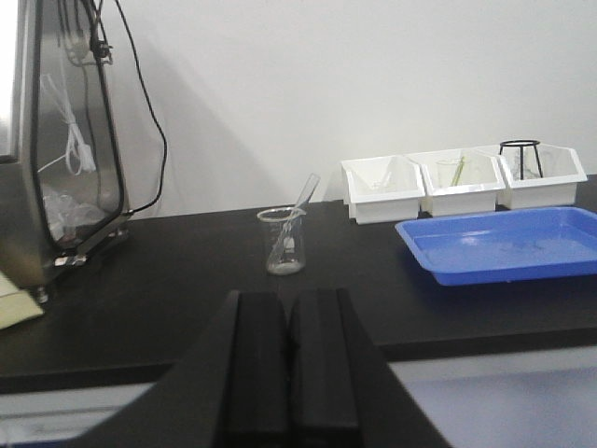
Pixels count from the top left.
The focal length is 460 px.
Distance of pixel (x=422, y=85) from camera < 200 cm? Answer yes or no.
yes
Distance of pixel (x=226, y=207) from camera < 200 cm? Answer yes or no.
yes
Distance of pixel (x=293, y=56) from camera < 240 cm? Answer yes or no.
yes
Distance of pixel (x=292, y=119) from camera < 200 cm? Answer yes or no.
yes
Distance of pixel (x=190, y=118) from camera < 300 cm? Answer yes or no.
yes
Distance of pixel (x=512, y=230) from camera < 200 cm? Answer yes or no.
yes
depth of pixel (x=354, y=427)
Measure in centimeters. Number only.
7.1
